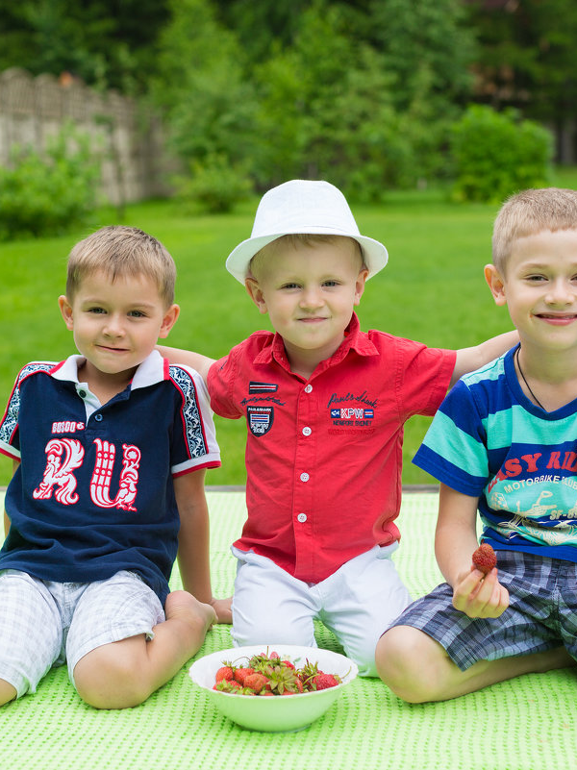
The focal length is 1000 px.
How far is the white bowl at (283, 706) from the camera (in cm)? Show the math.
Endpoints: (189, 674), (357, 674)
Physical span ≈ 35.5 cm
Span in pixels = 357 - 189 = 168 px
Distance from the camera = focal length · physical span / span in pixels = 1000 · 35.5 / 168 = 211.3 cm
